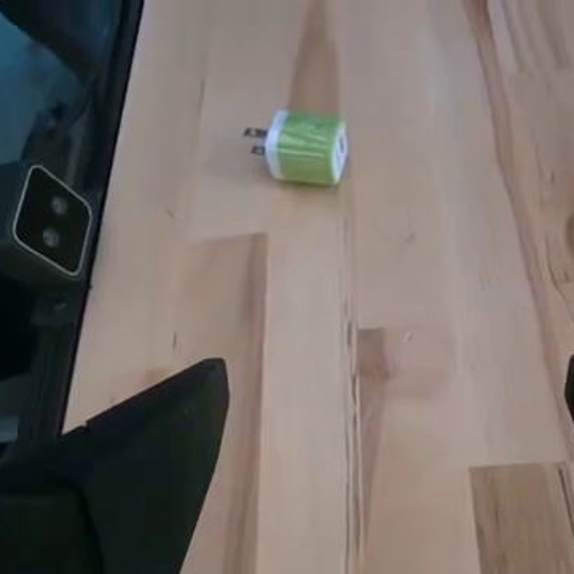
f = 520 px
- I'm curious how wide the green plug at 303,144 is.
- 4.2 centimetres
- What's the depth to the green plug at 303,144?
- The green plug at 303,144 sits about 25.2 centimetres away.
